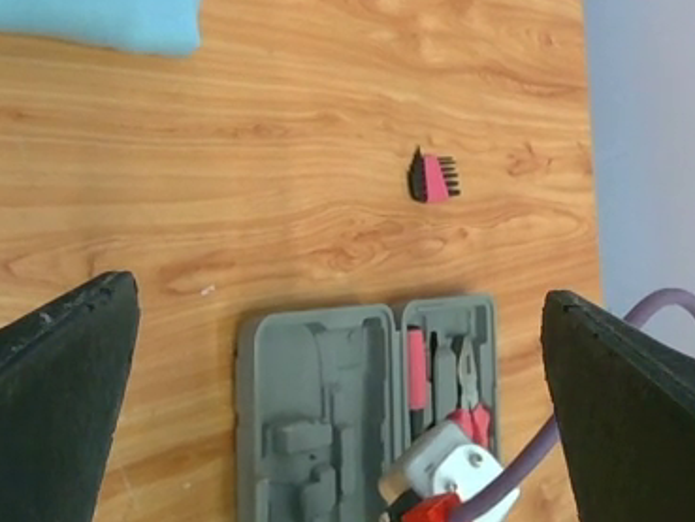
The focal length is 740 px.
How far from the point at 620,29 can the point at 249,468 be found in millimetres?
657

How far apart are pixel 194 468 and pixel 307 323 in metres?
0.10

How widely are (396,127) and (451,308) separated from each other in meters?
0.14

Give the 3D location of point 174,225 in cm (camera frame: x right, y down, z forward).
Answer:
(-9.2, -1.9, 39.0)

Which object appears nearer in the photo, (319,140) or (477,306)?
(319,140)

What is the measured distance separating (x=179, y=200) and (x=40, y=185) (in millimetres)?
78

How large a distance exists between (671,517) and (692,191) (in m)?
0.78

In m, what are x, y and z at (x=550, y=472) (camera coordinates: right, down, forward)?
(0.190, 0.196, 0.704)

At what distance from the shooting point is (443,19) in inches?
22.87

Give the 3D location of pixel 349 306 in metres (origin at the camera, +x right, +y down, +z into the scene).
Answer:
(0.001, 0.029, 0.493)

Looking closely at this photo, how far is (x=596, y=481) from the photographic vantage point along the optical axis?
0.12 m

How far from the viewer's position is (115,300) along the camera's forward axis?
0.451 feet

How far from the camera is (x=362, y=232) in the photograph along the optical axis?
505 millimetres

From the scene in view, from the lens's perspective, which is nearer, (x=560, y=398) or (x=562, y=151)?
(x=560, y=398)

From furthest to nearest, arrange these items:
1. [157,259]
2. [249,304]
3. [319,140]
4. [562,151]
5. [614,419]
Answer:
1. [562,151]
2. [319,140]
3. [249,304]
4. [157,259]
5. [614,419]

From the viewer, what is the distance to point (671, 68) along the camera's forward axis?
78.5 cm

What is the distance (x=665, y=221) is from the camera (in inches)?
31.84

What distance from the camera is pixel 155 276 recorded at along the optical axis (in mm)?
382

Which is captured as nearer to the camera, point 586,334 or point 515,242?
point 586,334

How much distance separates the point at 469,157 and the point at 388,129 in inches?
4.23

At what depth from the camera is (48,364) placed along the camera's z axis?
0.11 metres

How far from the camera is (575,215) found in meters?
0.76

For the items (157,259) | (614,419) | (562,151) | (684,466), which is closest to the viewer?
(684,466)
